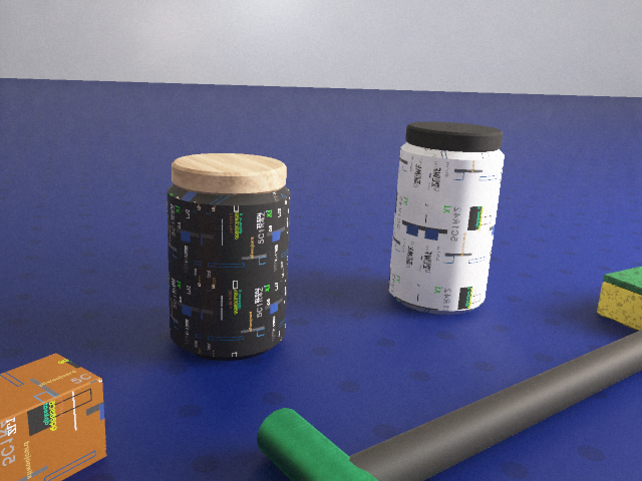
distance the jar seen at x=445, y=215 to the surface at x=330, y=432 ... 21 cm
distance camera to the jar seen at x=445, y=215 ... 50 cm
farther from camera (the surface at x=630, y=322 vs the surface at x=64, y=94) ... the surface at x=64, y=94
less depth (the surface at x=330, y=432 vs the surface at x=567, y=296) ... the surface at x=330, y=432
